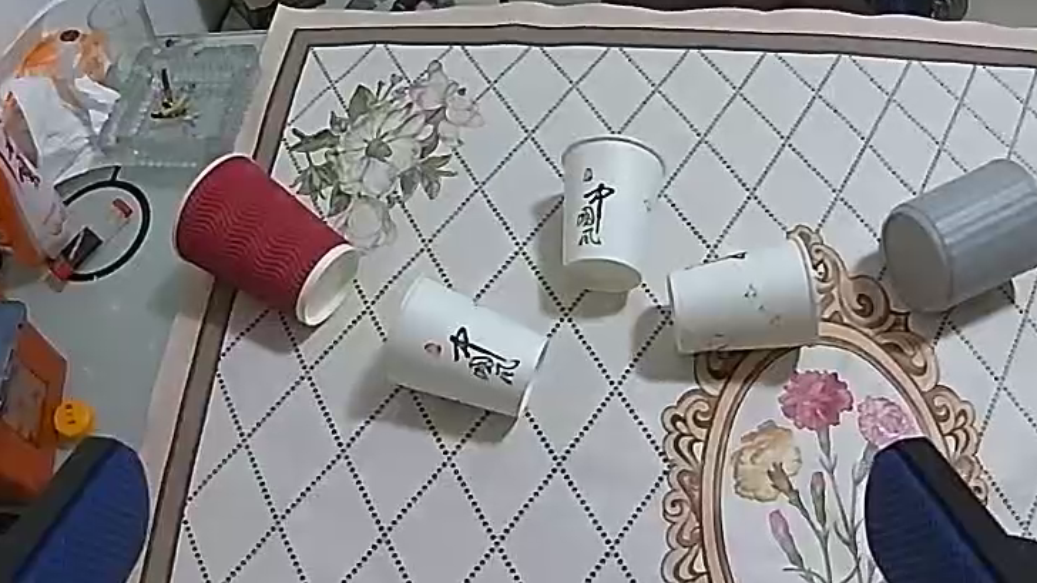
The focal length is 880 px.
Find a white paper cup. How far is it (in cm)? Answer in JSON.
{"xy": [459, 349], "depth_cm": 50.0}
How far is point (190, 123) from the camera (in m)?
0.706
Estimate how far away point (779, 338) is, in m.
0.512
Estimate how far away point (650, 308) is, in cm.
57.5
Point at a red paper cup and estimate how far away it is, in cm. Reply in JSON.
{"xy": [245, 227], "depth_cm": 54.9}
